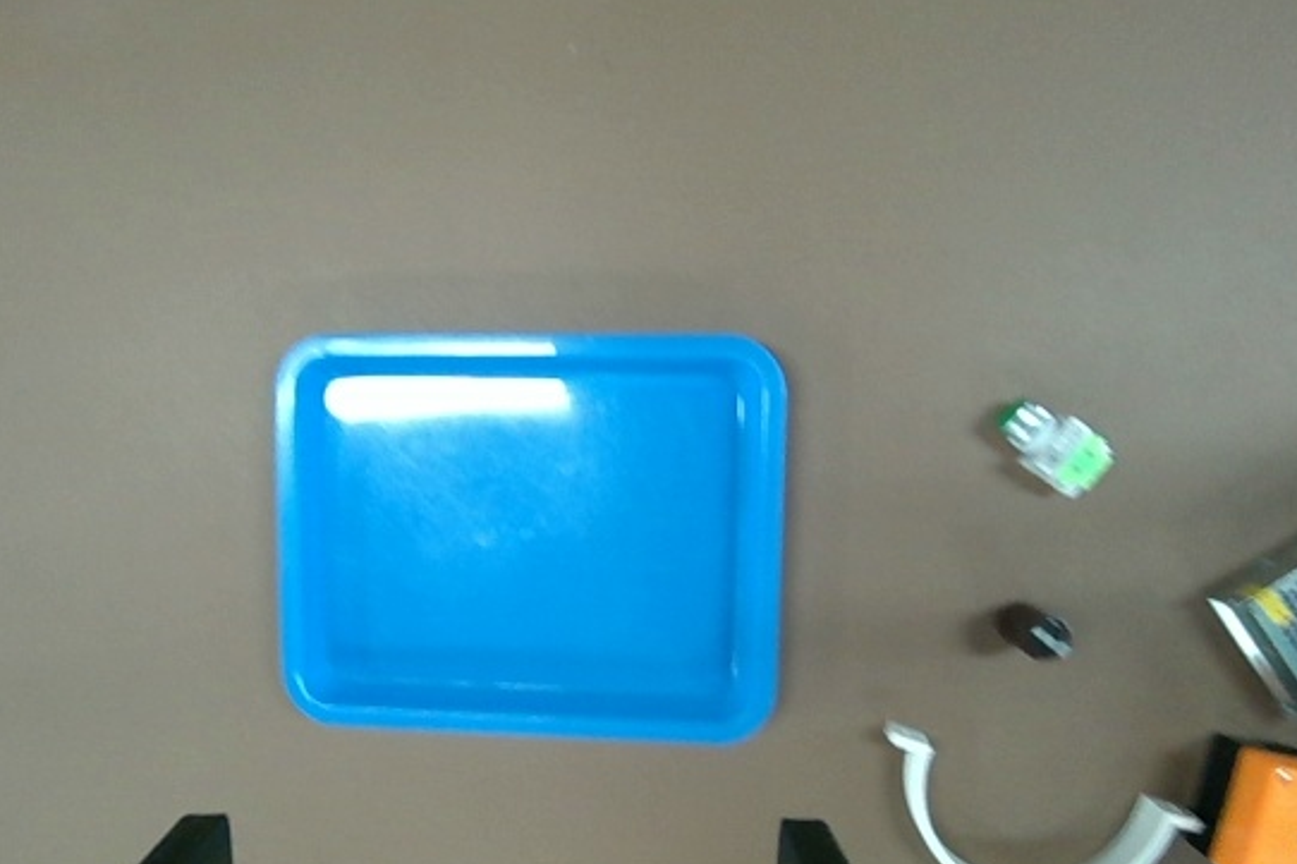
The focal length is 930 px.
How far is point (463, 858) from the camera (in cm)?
66.0
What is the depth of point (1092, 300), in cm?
57.6
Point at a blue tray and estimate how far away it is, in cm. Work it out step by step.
Position in the image: (532, 525)
Edges: (278, 538), (781, 538)
Apparent size = 781 - 278 = 503 px
True size ≈ 33.2 cm
Depth = focal length * true size / apparent size = 930 * 33.2 / 503 = 61.4 cm
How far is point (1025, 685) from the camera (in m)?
0.606
